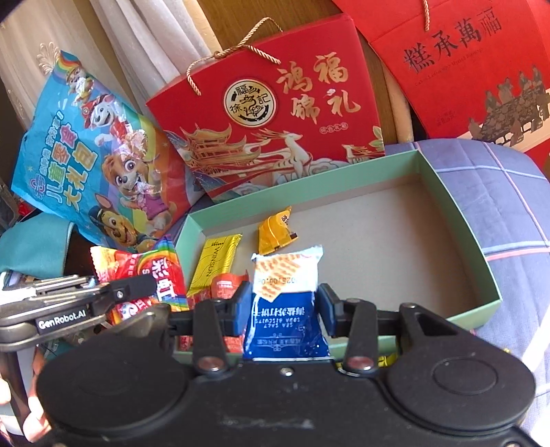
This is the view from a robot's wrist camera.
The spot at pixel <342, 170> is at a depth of 0.35 metres.
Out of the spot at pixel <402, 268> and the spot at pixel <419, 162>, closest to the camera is the spot at pixel <402, 268>.
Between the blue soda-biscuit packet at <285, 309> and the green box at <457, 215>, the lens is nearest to the blue soda-biscuit packet.
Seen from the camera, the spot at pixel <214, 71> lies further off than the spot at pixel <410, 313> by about 0.20 metres.
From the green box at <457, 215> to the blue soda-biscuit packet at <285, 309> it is 0.22 metres.
